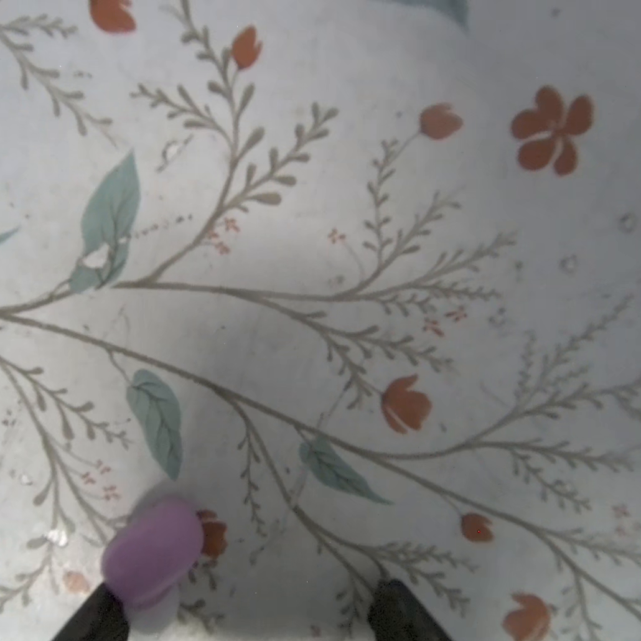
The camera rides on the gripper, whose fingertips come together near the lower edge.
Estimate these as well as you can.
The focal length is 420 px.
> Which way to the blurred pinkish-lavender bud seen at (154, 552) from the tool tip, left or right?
left
